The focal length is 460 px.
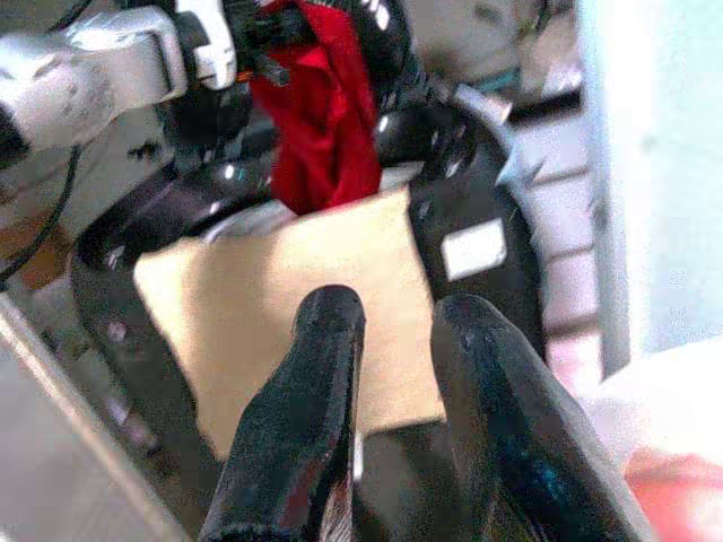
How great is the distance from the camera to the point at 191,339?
1.822 feet

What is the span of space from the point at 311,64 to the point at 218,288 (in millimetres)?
272

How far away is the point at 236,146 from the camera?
93.1cm

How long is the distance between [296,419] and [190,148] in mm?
964

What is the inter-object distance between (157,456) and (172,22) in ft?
2.038

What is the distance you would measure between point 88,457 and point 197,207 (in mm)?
442

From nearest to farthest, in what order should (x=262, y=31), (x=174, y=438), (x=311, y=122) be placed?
(x=262, y=31)
(x=311, y=122)
(x=174, y=438)

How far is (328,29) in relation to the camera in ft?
1.214

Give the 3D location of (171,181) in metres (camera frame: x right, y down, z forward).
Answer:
(-0.370, -0.164, 0.888)

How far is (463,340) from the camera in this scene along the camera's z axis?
0.078 meters

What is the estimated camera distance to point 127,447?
66.9cm

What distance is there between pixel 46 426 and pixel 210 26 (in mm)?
603

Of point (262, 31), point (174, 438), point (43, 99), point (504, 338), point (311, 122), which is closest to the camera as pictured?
point (504, 338)

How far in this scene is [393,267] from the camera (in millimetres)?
504

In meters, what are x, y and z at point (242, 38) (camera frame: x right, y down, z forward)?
(-0.090, -0.171, 0.345)

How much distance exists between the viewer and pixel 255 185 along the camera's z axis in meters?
0.881

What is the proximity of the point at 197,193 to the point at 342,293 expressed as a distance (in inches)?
33.24

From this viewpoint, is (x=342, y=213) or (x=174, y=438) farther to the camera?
(x=174, y=438)

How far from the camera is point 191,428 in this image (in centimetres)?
62.8

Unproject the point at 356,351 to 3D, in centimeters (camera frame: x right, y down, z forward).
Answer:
(-0.1, 1.5, 7.9)

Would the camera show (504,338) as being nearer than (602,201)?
Yes

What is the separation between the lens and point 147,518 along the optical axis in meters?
0.689

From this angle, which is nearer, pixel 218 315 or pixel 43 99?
pixel 43 99
